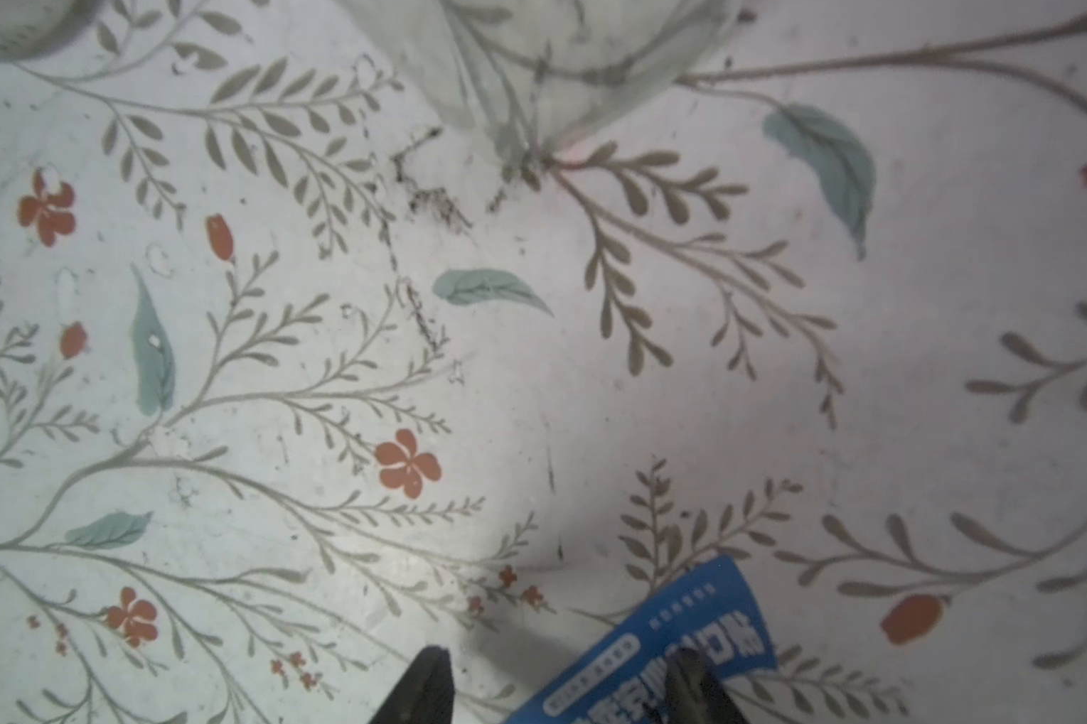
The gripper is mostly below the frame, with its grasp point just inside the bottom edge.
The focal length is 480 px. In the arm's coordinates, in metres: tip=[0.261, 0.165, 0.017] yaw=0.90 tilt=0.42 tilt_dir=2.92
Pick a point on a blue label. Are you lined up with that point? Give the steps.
Blue label: at (611, 698)
Spot straight below the gripper: (566, 657)
Error right in the picture ≈ 0.010 m
Error up in the picture ≈ -0.008 m
Picture right, in the arm's axes = (cos(yaw), sin(yaw)) = (cos(0.90), sin(0.90)) = (0.622, 0.783)
Picture up, in the arm's axes = (-sin(yaw), cos(yaw)) = (-0.783, 0.622)
Move = error right · picture right + error up · picture up = 0.010 · (0.622, 0.783) + (-0.008) · (-0.783, 0.622) = (0.012, 0.003) m
Goal = tip + move = (0.261, 0.165) + (0.012, 0.003) = (0.273, 0.168) m
Length of the move = √(0.012² + 0.003²) = 0.012 m
Lined up (within 0.02 m)? 0.012 < 0.02, so yes
